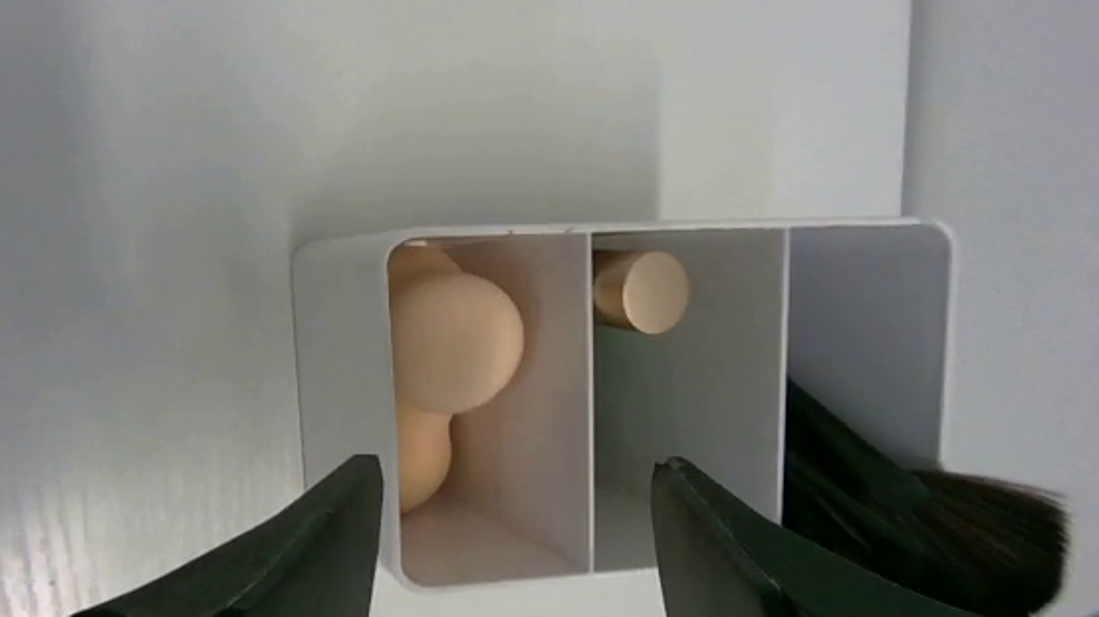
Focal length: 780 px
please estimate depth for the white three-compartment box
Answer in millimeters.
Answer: 215mm.
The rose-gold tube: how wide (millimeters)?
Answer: 24mm.
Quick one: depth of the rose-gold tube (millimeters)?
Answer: 193mm.
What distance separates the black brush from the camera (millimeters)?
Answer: 204mm.
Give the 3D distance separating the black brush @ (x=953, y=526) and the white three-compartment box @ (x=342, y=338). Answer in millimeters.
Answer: 171mm.
